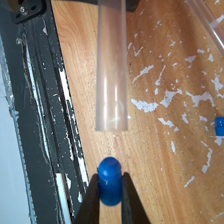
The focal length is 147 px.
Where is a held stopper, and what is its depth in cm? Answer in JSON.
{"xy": [109, 182], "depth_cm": 7.8}
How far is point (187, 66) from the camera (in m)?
0.200
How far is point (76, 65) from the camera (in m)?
0.243
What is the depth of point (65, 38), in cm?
24.8
